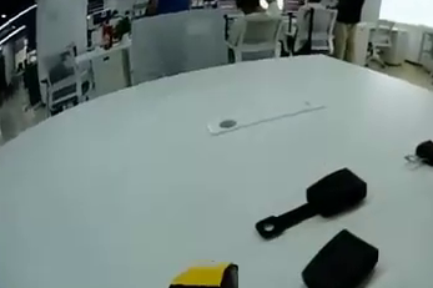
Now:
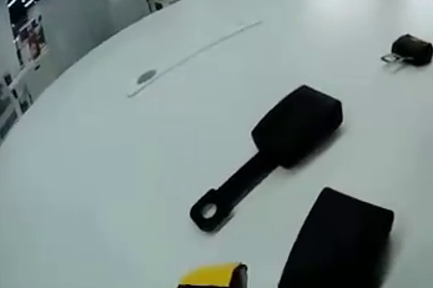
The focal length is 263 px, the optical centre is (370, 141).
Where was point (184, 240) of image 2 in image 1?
[244, 242]
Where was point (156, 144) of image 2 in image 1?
[235, 177]
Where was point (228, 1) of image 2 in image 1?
[300, 76]
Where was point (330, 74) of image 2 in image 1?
[366, 162]
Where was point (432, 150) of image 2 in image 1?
[421, 225]
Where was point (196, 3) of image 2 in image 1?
[271, 67]
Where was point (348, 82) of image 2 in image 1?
[377, 171]
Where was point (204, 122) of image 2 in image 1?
[272, 174]
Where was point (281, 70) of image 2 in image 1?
[332, 152]
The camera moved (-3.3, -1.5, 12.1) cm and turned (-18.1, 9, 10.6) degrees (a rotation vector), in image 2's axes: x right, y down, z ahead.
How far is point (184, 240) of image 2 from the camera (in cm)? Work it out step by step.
In image 1: (244, 242)
Lens distortion: too large to triangulate
Depth by eye ≈ 14.8 cm
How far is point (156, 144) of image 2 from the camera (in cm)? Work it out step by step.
In image 1: (235, 177)
Lens distortion: too large to triangulate
Depth by eye ≈ 20.6 cm
